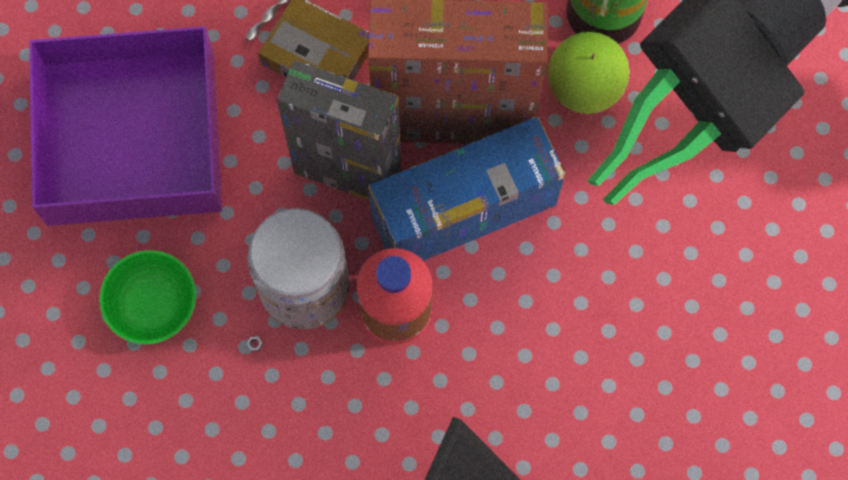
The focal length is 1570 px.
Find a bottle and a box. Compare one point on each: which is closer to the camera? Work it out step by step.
Bottle: at (395, 295), depth: about 136.2 cm
Box: at (315, 41), depth: about 152.5 cm
Depths: 136.2 < 152.5
Answer: bottle
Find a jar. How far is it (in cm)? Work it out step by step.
Position in the image: (299, 268)
Edges: (253, 280), (345, 257)
Apparent span = sqrt((345 - 253)^2 + (280 - 257)^2) = 95 px
Real span: about 8.3 cm
Distance from the camera = focal length * real span / apparent span = 1570 * 8.3 / 95 = 137.2 cm
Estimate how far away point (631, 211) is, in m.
1.507
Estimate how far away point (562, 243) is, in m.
1.498
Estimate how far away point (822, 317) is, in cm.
147.9
